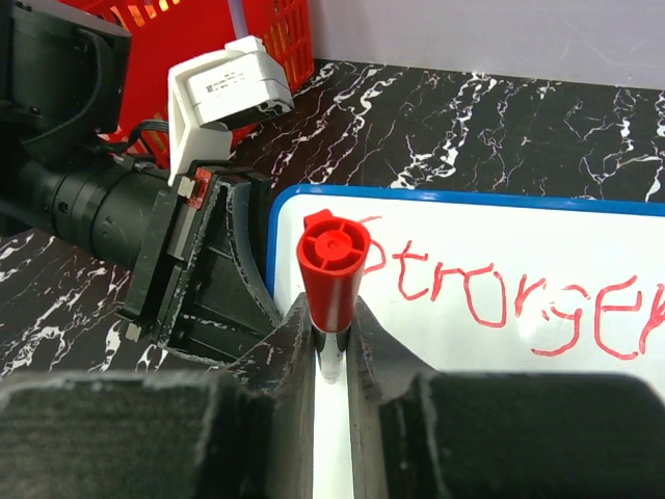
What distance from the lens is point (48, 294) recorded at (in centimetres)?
44.4

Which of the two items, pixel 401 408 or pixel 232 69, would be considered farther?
pixel 232 69

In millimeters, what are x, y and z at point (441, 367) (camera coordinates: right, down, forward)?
(53, 58, 206)

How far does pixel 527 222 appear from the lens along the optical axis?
7.48 inches

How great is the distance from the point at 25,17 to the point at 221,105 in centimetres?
8.8

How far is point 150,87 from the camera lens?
16.07 inches

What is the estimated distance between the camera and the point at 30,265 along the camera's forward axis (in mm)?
480

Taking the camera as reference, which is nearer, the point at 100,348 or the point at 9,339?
the point at 100,348

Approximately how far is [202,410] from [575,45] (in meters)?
0.592

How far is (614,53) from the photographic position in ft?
1.519

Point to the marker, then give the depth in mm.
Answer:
(334, 260), 69 mm

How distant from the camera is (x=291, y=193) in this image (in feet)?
0.741

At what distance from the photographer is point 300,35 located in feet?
1.865

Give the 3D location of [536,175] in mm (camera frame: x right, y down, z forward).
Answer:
(207, -82, 419)

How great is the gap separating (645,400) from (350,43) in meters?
0.678

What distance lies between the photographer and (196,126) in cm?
19.1

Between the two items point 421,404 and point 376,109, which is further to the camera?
point 376,109

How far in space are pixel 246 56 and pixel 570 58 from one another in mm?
469
